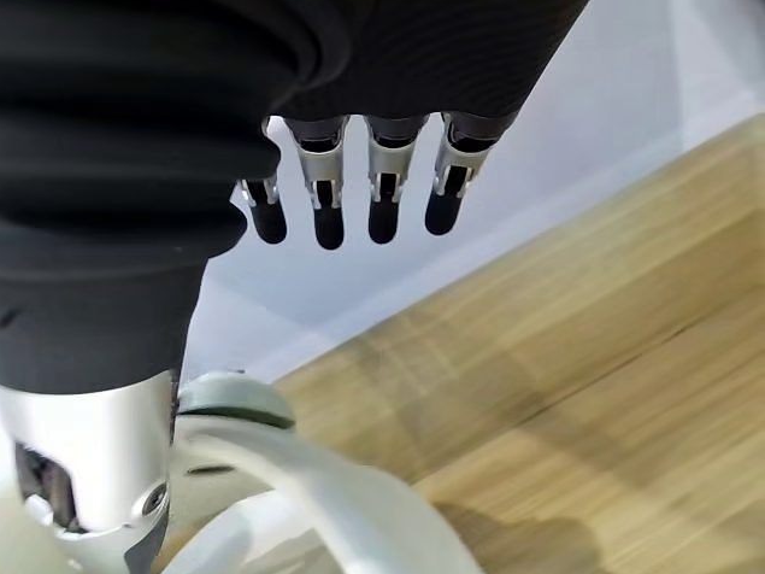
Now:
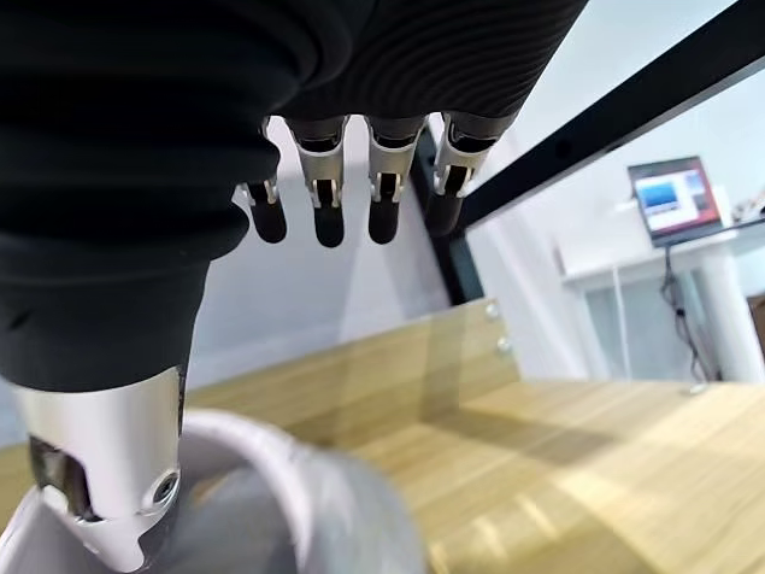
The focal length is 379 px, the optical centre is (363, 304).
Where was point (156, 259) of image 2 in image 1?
on the gripper
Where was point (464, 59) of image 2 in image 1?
on the gripper
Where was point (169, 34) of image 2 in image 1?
on the gripper
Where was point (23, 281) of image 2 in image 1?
on the gripper
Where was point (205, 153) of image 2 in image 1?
on the gripper
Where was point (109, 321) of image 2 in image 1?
on the gripper
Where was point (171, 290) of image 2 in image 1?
on the gripper
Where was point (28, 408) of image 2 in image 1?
on the gripper
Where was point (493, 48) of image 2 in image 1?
on the gripper
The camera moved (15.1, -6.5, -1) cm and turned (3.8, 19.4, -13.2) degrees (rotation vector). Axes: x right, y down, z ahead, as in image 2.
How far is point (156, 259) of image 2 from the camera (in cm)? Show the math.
Same point in image 1: it moves with the camera, so can't triangulate
Depth by eye ~ 5.3 cm
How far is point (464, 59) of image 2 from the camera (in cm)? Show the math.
Same point in image 1: it moves with the camera, so can't triangulate
Depth by eye ~ 6.7 cm
